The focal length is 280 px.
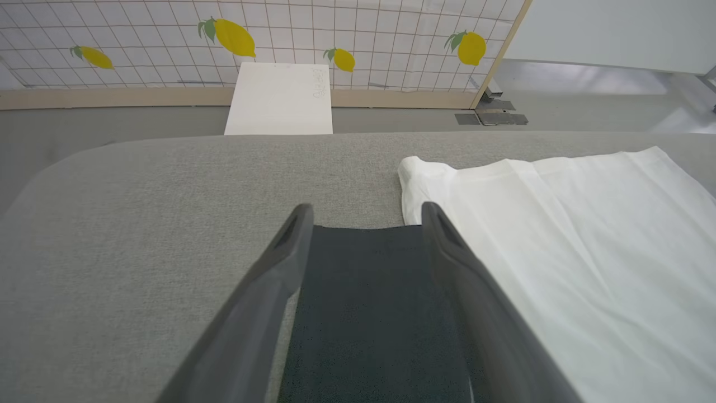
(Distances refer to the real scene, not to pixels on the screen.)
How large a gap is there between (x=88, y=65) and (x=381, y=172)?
0.799 m

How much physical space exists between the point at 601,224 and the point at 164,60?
0.851m

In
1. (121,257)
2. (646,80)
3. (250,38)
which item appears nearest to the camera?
(121,257)

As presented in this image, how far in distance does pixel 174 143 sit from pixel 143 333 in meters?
0.180

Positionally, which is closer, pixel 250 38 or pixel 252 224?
pixel 252 224

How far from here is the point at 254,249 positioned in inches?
8.15

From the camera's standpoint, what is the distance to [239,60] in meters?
0.659

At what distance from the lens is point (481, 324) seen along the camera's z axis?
6.5 cm

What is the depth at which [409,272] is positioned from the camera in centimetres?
20.2

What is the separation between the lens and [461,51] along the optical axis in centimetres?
68.9

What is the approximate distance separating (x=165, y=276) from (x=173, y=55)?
0.648 meters

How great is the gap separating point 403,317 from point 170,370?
0.489ft

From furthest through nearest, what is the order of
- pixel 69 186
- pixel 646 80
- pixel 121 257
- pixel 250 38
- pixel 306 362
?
pixel 646 80, pixel 250 38, pixel 69 186, pixel 121 257, pixel 306 362

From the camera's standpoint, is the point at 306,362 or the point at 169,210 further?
the point at 169,210

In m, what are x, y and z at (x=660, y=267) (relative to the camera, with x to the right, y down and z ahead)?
(0.262, 0.065, 0.221)

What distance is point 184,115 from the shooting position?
742 millimetres

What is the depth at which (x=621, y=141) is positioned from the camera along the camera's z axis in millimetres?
321

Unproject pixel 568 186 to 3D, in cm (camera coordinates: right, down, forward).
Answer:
(20.7, -0.5, 26.3)

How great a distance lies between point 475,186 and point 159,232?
267mm

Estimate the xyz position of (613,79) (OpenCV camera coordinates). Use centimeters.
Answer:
(101.5, -44.0, 103.3)

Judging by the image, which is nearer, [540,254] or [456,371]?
[456,371]

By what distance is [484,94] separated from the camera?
0.858 m

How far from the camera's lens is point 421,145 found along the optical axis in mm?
288
